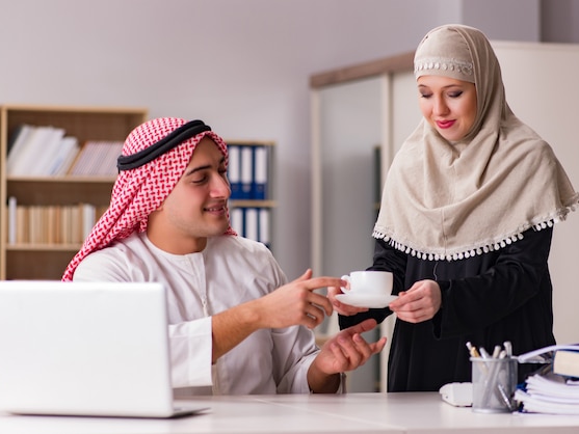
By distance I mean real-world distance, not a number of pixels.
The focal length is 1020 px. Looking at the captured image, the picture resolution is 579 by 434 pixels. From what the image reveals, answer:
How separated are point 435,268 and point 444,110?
38cm

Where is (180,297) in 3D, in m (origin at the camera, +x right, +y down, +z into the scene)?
(-0.26, 0.19, 2.46)

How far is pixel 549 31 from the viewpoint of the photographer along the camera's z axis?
6.51 m

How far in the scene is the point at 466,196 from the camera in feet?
8.11

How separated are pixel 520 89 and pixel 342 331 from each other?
3349 mm

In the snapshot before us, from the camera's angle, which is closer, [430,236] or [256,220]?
[430,236]

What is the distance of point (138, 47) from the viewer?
6206mm

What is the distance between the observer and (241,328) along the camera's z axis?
2.14 metres

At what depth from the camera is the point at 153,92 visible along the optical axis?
6241 mm

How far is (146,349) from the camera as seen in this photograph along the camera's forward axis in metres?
1.73

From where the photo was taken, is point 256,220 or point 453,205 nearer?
point 453,205

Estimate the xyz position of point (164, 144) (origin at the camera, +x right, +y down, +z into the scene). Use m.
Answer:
(-0.30, -0.17, 2.41)

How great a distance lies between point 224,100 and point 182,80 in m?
0.29

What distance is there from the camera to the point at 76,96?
6.09m

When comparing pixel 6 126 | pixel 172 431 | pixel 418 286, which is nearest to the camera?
pixel 172 431

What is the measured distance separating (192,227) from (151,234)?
13cm

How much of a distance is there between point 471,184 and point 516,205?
118mm

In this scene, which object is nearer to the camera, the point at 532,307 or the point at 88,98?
the point at 532,307

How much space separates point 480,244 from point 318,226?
395 centimetres

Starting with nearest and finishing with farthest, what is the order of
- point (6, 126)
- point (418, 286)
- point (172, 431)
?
1. point (172, 431)
2. point (418, 286)
3. point (6, 126)

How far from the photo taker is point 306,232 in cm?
656

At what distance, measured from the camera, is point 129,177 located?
8.03 feet

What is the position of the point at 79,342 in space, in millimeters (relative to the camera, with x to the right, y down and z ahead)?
(-364, 217, 1761)
